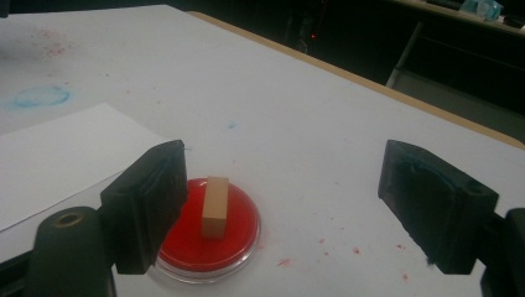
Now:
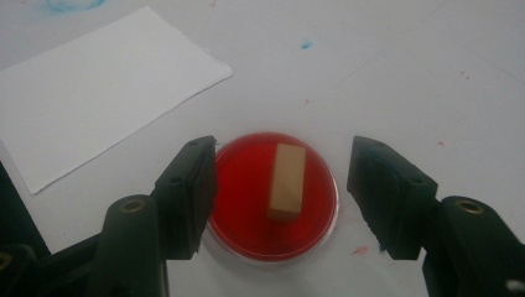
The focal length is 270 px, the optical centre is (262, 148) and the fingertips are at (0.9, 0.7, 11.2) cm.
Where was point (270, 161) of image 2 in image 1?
[203, 194]
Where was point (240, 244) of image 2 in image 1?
[181, 259]
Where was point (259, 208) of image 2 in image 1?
[195, 231]
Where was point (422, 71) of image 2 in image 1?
[317, 139]
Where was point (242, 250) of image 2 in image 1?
[182, 265]
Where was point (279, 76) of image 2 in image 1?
[211, 145]
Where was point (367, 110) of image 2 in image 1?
[279, 164]
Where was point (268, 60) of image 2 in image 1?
[202, 135]
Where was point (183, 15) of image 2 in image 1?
[135, 108]
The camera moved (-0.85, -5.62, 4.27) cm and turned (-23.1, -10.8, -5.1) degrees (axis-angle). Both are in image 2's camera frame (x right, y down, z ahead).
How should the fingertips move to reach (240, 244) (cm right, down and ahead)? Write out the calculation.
In image 1: (181, 259)
Lens distortion: small
Without the rotation = (181, 259) rotated by (23.1, 10.8, 5.1) degrees = (234, 138)
Parallax in y = 138 - 244 = -106 px
Pixels from centre = 138 - 148 = -10 px
Depth = (focal length * move down - pixels from centre * move ahead) / parallax = (270 * (-5.62) - (-10) * 4.27) / (-106) = (-1517.4 - (-42.7)) / (-106) = -1474.7 / (-106) = 13.9 cm
Right of the camera = (x - centre x) * depth / focal length = (240 - 262) * 13.9 / 270 = -1.1 cm
Down from the camera = (y - centre y) * depth / focal length = (244 - 148) * 13.9 / 270 = 4.9 cm
Offset = (right, down, depth) - fingertips = (-1.1, 4.9, 13.9) - (0.9, 0.7, 11.2) = (-2.0, 4.2, 2.7) cm
Is that point where the fingertips would close? no
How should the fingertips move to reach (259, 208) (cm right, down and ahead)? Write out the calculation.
In image 1: (195, 231)
Lens distortion: small
Without the rotation = (195, 231) rotated by (23.1, 10.8, 5.1) degrees = (247, 115)
Parallax in y = 115 - 208 = -93 px
Pixels from centre = 115 - 148 = -33 px
Depth = (focal length * move down - pixels from centre * move ahead) / parallax = (270 * (-5.62) - (-33) * 4.27) / (-93) = (-1517.4 - (-140.91)) / (-93) = -1376.49 / (-93) = 14.8 cm
Right of the camera = (x - centre x) * depth / focal length = (259 - 262) * 14.8 / 270 = -0.2 cm
Down from the camera = (y - centre y) * depth / focal length = (208 - 148) * 14.8 / 270 = 3.3 cm
Offset = (right, down, depth) - fingertips = (-0.2, 3.3, 14.8) - (0.9, 0.7, 11.2) = (-1.1, 2.6, 3.6) cm
Is that point where the fingertips would close? no
